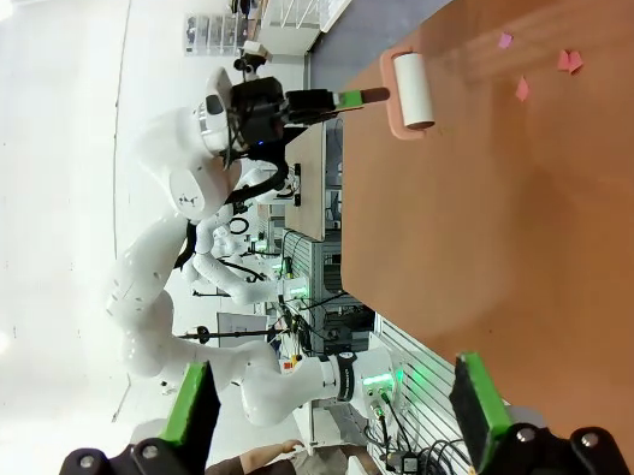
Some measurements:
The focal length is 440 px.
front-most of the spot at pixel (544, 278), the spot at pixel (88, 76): The spot at pixel (544, 278)
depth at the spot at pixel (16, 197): 2.95 metres
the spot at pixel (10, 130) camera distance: 2.90 metres
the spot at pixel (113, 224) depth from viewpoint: 3.19 metres
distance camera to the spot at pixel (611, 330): 0.35 metres
